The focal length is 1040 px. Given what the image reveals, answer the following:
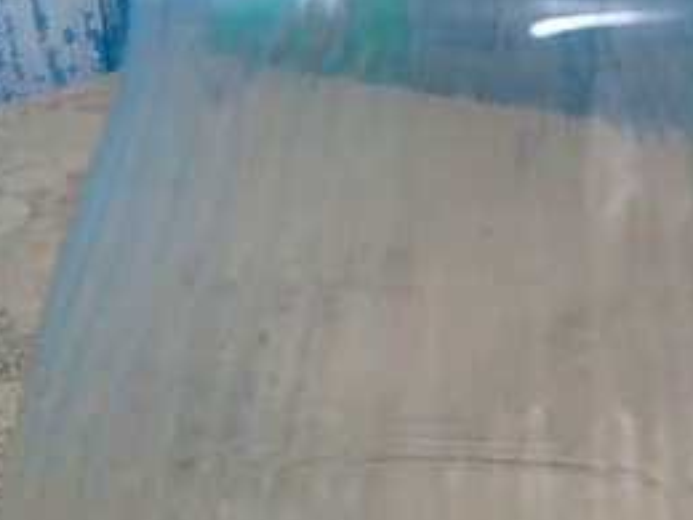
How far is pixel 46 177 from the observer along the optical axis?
1.647ft

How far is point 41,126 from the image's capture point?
56.4cm

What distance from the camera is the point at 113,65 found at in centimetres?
67.9

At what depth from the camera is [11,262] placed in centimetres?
42.0
